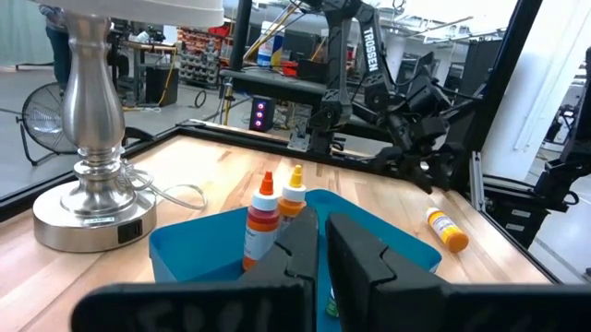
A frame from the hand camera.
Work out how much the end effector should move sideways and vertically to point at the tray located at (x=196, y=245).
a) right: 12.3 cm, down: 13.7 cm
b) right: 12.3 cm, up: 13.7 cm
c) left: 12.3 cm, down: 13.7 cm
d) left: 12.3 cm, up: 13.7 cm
c
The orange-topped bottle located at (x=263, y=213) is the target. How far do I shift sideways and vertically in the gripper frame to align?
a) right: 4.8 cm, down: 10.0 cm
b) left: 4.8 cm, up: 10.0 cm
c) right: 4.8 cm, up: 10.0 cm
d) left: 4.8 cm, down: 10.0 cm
d
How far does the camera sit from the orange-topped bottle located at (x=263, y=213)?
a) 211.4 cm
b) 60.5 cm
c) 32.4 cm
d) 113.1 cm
c
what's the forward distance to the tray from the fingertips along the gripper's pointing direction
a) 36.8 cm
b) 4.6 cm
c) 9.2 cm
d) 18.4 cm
d
